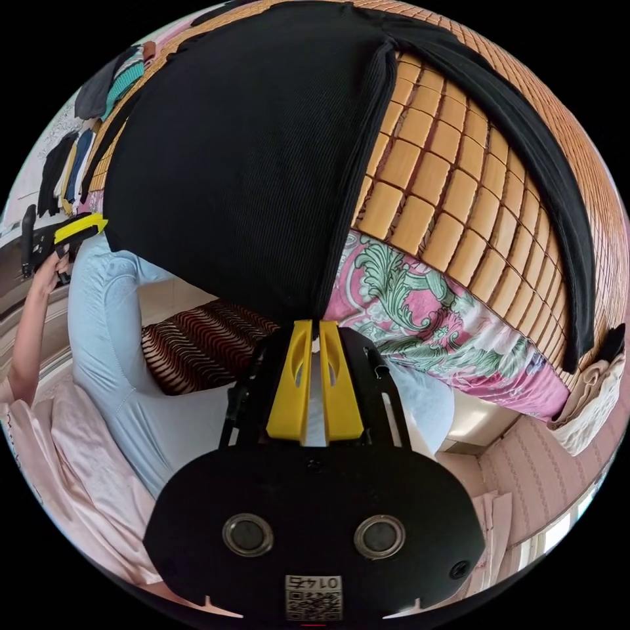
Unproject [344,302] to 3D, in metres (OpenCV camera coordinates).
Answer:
(0.023, -0.015, 0.149)

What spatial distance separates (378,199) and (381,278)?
0.195 ft

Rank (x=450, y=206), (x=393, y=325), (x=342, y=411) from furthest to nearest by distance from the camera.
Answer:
(x=393, y=325) > (x=450, y=206) > (x=342, y=411)

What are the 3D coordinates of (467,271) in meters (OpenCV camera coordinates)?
(0.116, -0.038, 0.109)

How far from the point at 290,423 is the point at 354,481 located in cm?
3.0

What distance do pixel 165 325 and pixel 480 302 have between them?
1.785 feet

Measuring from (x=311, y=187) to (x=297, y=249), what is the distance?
0.153ft

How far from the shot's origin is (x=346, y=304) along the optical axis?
0.149 metres

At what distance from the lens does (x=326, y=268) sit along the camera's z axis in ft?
0.421

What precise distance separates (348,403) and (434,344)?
0.393ft

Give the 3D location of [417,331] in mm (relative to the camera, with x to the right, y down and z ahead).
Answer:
(87, 9, 145)

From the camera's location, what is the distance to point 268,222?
0.127m

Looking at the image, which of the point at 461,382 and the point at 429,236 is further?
the point at 461,382

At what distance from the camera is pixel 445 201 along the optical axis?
9.6cm

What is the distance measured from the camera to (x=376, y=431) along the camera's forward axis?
57 millimetres

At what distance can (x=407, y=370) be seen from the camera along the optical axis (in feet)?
0.585

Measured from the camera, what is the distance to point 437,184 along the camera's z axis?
0.305 ft

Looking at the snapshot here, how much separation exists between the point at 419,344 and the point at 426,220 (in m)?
0.102

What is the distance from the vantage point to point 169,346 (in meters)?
0.312

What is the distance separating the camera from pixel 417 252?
11.6 cm

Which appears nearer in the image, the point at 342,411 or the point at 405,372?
the point at 342,411

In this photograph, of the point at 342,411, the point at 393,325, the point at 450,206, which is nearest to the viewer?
the point at 342,411

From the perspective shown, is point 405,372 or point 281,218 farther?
point 405,372
